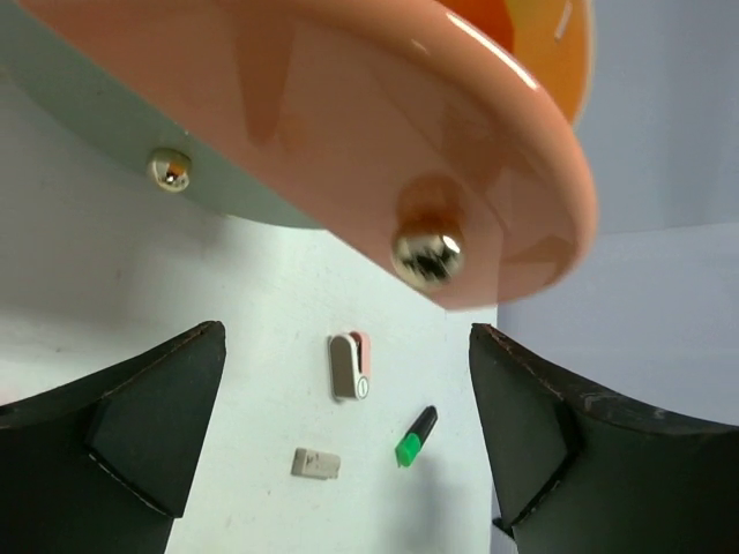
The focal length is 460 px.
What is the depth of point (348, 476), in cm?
44.9
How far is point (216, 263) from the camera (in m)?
0.330
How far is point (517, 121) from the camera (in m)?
0.100
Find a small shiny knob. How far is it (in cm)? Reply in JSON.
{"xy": [168, 167], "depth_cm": 22.8}
